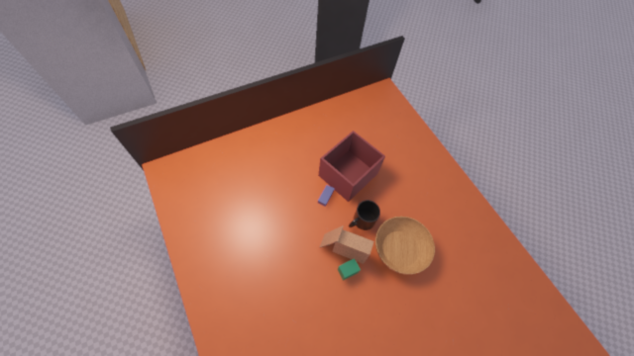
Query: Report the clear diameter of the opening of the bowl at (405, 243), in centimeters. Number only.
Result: 18.8
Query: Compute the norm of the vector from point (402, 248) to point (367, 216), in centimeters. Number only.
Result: 16.2
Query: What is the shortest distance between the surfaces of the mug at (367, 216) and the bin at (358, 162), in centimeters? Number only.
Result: 4.6
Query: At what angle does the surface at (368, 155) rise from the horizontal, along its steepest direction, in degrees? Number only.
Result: 90
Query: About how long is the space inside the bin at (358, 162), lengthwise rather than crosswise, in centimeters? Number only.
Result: 15.7
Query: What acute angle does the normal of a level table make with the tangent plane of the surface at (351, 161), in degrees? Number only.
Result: 89
